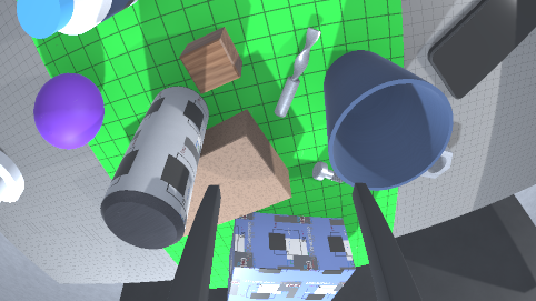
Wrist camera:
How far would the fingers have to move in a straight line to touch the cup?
5.7 in
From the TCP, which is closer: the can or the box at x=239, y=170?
The can
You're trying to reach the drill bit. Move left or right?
Right
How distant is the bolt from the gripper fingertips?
5.9 in
